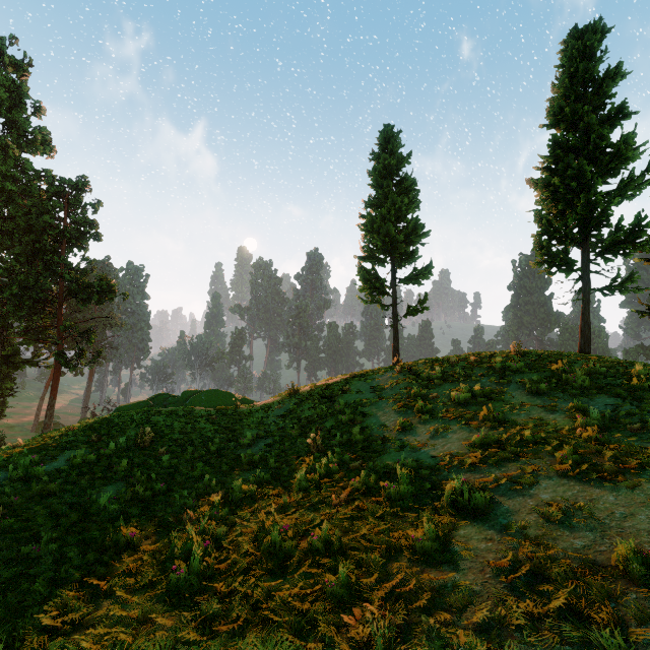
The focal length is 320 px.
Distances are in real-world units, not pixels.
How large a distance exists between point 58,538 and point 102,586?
7.67ft

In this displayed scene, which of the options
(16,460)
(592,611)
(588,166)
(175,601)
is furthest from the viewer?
(588,166)

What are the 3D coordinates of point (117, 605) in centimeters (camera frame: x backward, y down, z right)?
(-356, 308, -228)

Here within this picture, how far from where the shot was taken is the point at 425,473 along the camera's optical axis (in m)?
6.64

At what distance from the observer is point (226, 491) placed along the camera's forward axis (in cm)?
840

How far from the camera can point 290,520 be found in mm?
5695

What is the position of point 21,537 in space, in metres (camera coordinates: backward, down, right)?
(-5.19, 3.40, -4.84)

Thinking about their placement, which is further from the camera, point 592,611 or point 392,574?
point 392,574

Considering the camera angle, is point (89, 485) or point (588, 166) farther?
point (588, 166)

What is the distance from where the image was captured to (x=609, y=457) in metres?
5.65

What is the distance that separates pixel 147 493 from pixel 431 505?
258 inches

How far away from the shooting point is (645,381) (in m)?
9.28

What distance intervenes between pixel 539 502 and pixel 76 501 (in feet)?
30.1

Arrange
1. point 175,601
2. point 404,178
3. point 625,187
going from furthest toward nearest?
point 404,178 > point 625,187 > point 175,601

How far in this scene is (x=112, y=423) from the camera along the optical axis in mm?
14031

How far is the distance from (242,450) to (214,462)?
5.55 ft

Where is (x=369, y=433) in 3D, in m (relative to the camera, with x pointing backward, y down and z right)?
(-10.81, 3.60, 1.47)

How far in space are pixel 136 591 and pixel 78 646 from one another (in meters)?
1.02

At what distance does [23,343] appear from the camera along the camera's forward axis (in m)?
39.3

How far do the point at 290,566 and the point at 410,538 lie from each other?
5.24 feet

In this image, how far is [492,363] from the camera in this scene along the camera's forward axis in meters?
13.5

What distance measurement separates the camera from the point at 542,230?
1494 centimetres

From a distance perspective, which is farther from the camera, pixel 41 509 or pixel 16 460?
pixel 16 460
